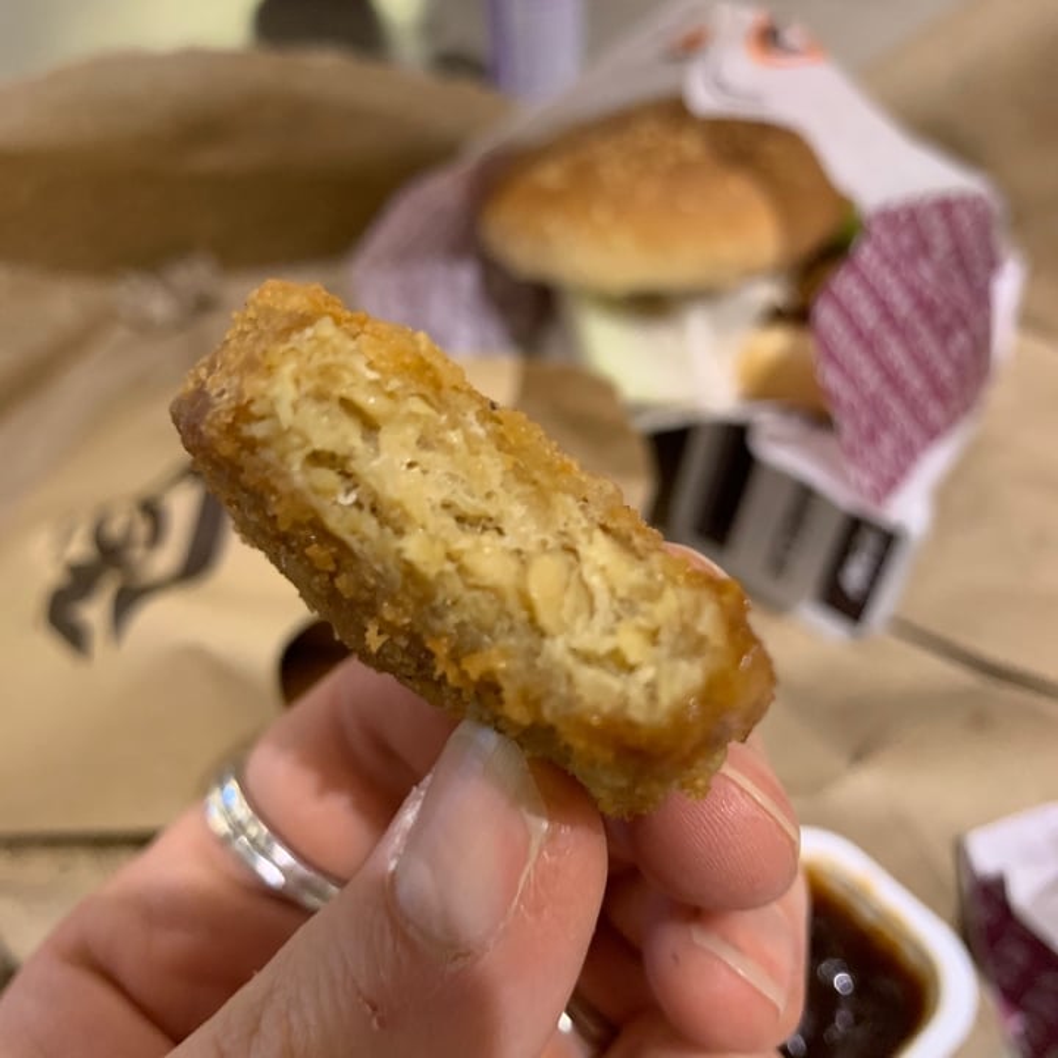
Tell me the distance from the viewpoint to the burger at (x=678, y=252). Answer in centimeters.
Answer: 41.8cm
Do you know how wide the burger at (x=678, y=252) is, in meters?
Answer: 0.085m
